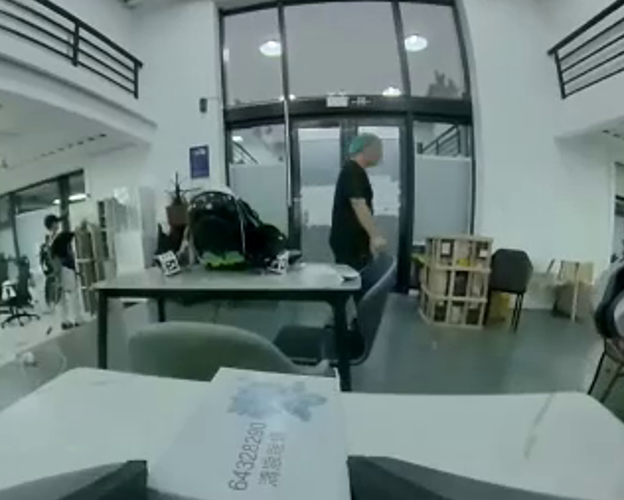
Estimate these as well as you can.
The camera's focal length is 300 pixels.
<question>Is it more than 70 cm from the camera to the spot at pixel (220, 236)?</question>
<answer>Yep.</answer>
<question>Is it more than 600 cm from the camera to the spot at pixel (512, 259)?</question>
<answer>Nope.</answer>
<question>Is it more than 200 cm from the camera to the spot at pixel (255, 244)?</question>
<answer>Nope.</answer>
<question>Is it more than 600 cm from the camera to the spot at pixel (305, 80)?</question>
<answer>Nope.</answer>
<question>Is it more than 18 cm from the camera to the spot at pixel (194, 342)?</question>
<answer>Yep.</answer>
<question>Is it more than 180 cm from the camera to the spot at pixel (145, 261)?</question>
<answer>Yep.</answer>
